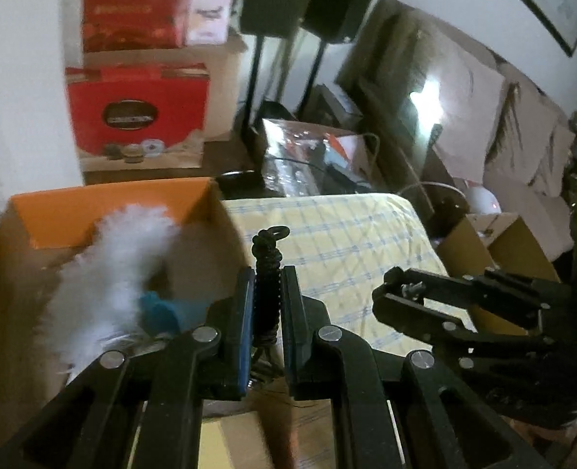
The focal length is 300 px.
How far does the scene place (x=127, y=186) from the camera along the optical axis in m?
0.269

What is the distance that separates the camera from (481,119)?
3.247ft

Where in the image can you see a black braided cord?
(269, 276)

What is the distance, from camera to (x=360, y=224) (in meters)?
0.465

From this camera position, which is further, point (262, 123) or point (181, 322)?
point (262, 123)

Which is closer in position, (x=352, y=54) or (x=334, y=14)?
(x=334, y=14)

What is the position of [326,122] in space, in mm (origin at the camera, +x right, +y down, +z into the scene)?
(148, -415, 1069)

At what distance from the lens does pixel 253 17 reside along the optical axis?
23.44 inches

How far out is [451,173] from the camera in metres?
1.013

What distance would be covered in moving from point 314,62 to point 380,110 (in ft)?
0.928

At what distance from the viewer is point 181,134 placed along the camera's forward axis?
59.3 centimetres

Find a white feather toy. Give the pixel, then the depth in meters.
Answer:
[112, 276], 0.240 meters

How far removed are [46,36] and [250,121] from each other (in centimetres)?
75.7

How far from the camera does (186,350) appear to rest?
74 mm

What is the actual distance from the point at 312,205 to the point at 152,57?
17.48 inches

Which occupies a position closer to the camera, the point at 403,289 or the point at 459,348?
the point at 459,348

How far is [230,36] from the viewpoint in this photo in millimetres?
623

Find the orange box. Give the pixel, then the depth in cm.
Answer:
[112, 198], 27.0 cm

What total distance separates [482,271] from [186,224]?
46.9cm

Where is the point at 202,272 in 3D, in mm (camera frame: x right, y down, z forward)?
(-86, 39, 294)
